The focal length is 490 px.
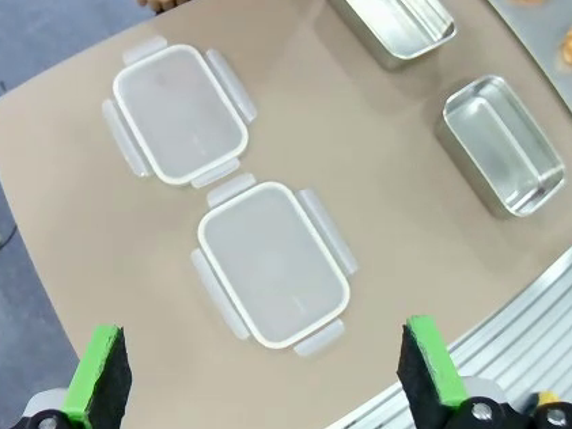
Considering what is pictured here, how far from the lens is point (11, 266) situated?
1388 mm

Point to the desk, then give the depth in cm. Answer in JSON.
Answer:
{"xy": [88, 217], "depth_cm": 58.5}

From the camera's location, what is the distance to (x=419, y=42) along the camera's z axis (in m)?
0.697

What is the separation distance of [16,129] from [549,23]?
0.883 metres

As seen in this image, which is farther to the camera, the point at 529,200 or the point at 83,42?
the point at 83,42

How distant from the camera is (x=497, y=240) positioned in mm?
638

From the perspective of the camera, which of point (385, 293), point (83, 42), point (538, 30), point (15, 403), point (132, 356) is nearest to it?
point (132, 356)

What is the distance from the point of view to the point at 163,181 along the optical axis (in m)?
0.605

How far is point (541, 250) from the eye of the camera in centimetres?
64.3

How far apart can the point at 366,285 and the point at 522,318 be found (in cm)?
35.1

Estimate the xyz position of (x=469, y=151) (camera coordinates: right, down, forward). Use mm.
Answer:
(238, -80, 605)

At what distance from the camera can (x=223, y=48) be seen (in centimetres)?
65.9

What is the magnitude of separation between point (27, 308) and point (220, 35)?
1.139m

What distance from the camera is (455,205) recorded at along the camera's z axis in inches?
25.28

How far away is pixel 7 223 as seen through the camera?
1.401m

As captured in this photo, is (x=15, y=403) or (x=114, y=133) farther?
(x=15, y=403)

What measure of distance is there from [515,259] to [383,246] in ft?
0.648

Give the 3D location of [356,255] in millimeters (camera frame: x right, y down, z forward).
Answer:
(88, 52, 611)
